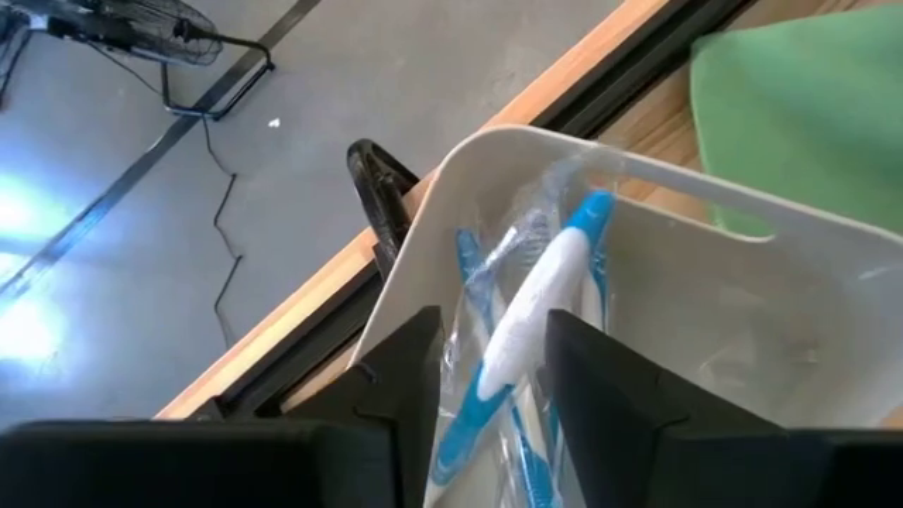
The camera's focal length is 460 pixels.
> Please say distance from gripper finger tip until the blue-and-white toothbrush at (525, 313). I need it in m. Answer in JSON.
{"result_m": 0.023}
